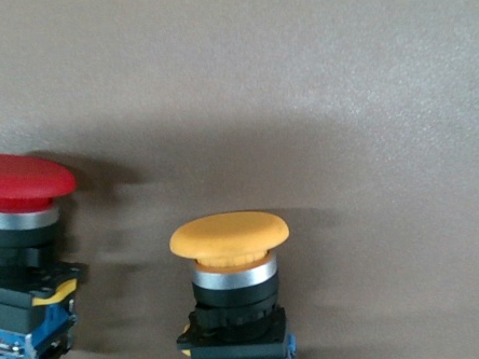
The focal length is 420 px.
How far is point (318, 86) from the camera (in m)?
0.143
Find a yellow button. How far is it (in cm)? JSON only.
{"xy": [227, 239], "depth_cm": 12.8}
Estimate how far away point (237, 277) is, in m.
0.130
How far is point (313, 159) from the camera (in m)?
0.150
